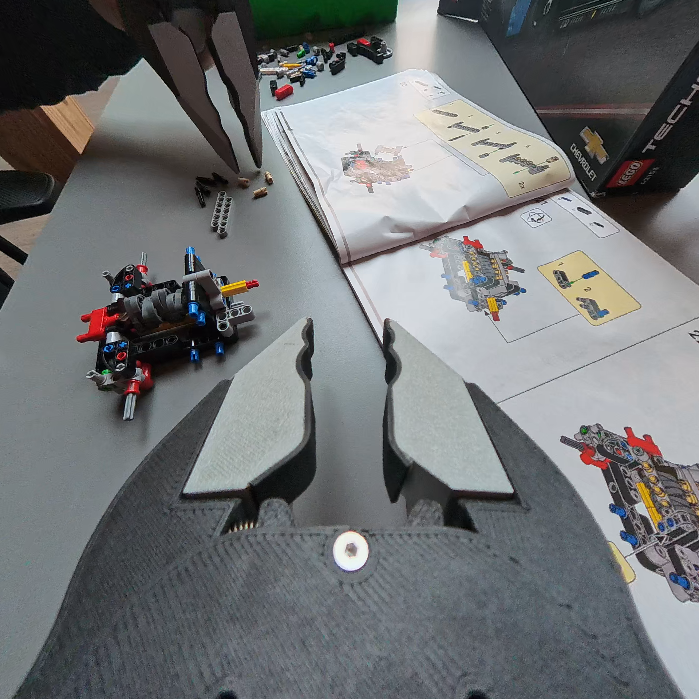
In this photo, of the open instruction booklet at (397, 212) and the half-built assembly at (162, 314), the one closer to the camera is the half-built assembly.
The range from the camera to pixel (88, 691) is 36 mm.
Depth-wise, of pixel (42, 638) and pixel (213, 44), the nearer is pixel (42, 638).
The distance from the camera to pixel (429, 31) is 404 mm.
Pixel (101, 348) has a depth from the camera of 185 mm.
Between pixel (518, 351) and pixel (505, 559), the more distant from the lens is pixel (518, 351).
